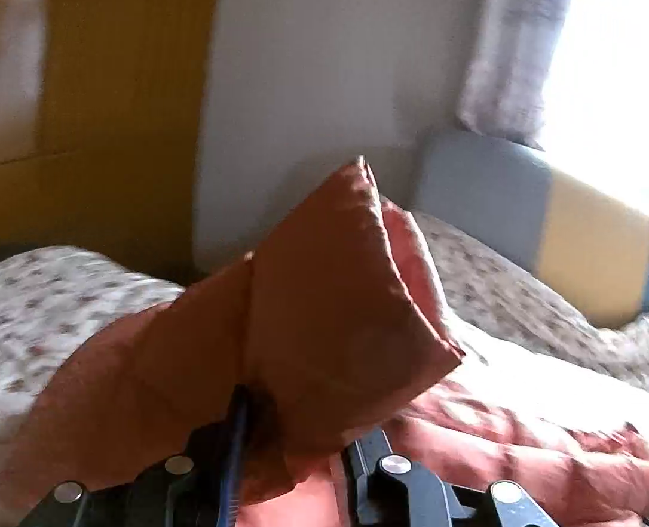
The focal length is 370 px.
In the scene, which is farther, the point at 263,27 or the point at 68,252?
the point at 263,27

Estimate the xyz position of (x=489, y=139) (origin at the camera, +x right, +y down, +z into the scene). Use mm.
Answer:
(492, -376, 969)

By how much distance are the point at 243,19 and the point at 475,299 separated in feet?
4.70

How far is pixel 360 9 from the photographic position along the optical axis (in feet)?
3.78

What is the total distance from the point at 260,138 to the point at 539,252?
44.89 inches

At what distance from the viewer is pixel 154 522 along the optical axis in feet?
0.16

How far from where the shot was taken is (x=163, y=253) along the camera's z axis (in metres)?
1.54

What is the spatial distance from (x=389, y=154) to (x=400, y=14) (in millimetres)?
561

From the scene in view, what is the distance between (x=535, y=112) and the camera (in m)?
0.93

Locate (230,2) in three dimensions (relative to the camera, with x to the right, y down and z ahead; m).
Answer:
(-0.378, -1.202, 1.308)

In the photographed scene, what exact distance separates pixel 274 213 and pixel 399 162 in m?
0.57

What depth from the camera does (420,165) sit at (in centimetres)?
99.8

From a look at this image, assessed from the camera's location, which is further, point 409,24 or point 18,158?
point 409,24

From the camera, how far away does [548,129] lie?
94.4 cm

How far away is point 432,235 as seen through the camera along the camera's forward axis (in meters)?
0.95

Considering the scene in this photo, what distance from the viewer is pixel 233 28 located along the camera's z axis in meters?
1.35

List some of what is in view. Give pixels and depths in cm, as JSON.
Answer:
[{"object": "jacket panel", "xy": [317, 301], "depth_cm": 9.1}]

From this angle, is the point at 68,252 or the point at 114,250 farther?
the point at 114,250
